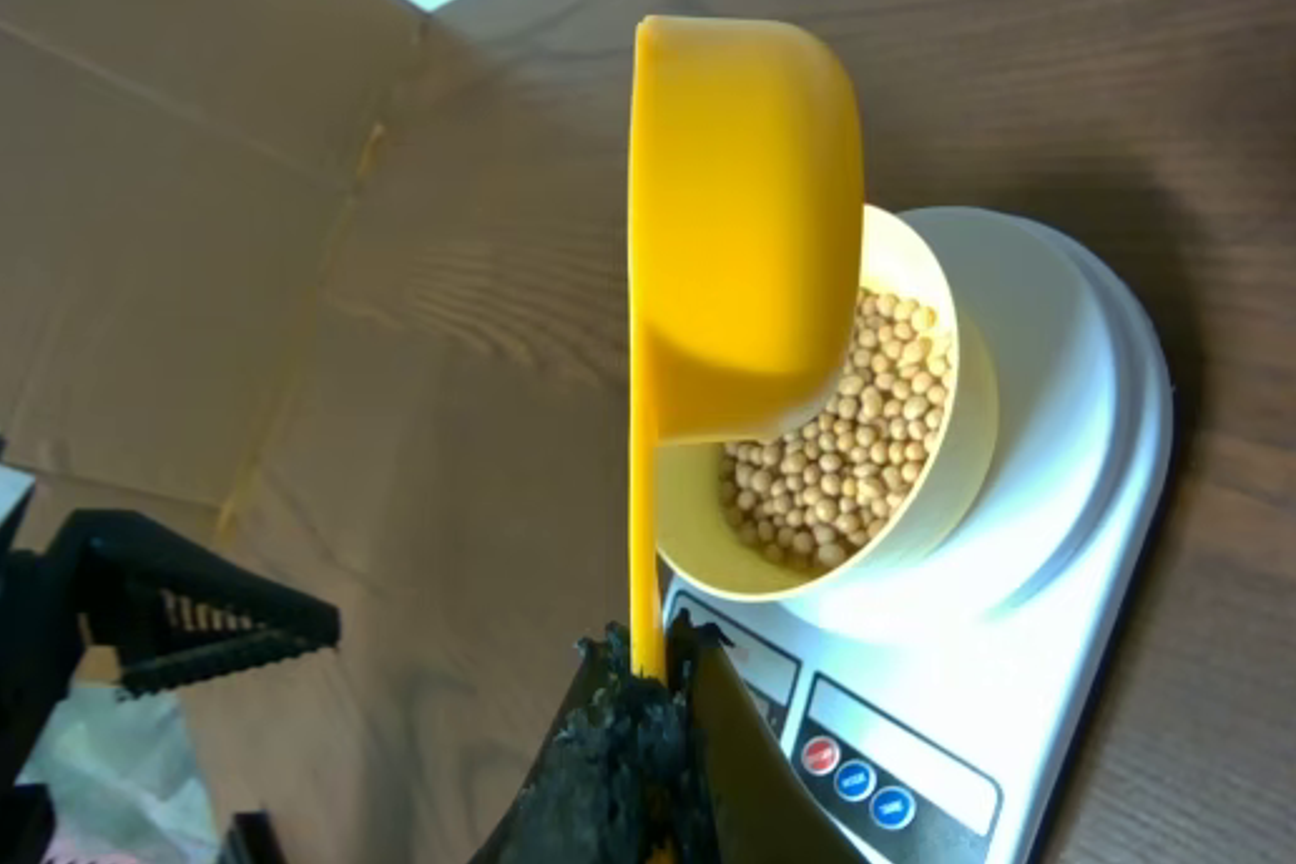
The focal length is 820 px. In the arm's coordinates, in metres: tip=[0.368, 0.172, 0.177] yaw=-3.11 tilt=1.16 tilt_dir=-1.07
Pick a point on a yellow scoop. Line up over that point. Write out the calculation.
Yellow scoop: pixel (747, 126)
Going straight down, the gripper lands at: (1163, 808)
Gap right in the picture ~ 0.031 m, ignoring height (the point only appears left of the landing spot because of the viewpoint)
Gap up in the picture ~ 0.065 m
Picture right, in the arm's axes = (cos(yaw), sin(yaw)) = (cos(-3.11), sin(-3.11)) = (-1.000, -0.032)
Picture up, in the arm's axes = (-sin(yaw), cos(yaw)) = (0.032, -1.000)
Move = gap right * picture right + gap up * picture up = 0.031 * (-1.000, -0.032) + 0.065 * (0.032, -1.000) = (-0.029, -0.066) m
Target = tip + move = (0.368, 0.172) + (-0.029, -0.066) = (0.339, 0.106) m
Distance to move = sqrt((-0.029)**2 + (-0.066)**2) = 0.072 m
Lined up before moving (within 0.02 m)? 0.072 >= 0.02, so no
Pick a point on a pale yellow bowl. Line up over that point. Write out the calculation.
Pale yellow bowl: pixel (714, 558)
Going straight down, the gripper lands at: (1163, 808)
Gap right in the picture ~ -0.083 m
Gap up in the picture ~ 0.070 m
Picture right, in the arm's axes = (cos(yaw), sin(yaw)) = (cos(-3.11), sin(-3.11)) = (-1.000, -0.032)
Picture up, in the arm's axes = (-sin(yaw), cos(yaw)) = (0.032, -1.000)
Move = gap right * picture right + gap up * picture up = -0.083 * (-1.000, -0.032) + 0.070 * (0.032, -1.000) = (0.085, -0.067) m
Target = tip + move = (0.368, 0.172) + (0.085, -0.067) = (0.453, 0.105) m
Distance to move = sqrt(0.085**2 + (-0.067)**2) = 0.108 m
Lined up before moving (within 0.02 m)? 0.108 >= 0.02, so no
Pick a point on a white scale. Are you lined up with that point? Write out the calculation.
White scale: pixel (920, 669)
Going straight down, the gripper lands at: (1163, 808)
Gap right in the picture ~ -0.046 m
Gap up in the picture ~ 0.038 m
Picture right, in the arm's axes = (cos(yaw), sin(yaw)) = (cos(-3.11), sin(-3.11)) = (-1.000, -0.032)
Picture up, in the arm's axes = (-sin(yaw), cos(yaw)) = (0.032, -1.000)
Move = gap right * picture right + gap up * picture up = -0.046 * (-1.000, -0.032) + 0.038 * (0.032, -1.000) = (0.047, -0.037) m
Target = tip + move = (0.368, 0.172) + (0.047, -0.037) = (0.415, 0.135) m
Distance to move = sqrt(0.047**2 + (-0.037)**2) = 0.060 m
Lined up (within 0.02 m)? 0.060 >= 0.02, so no
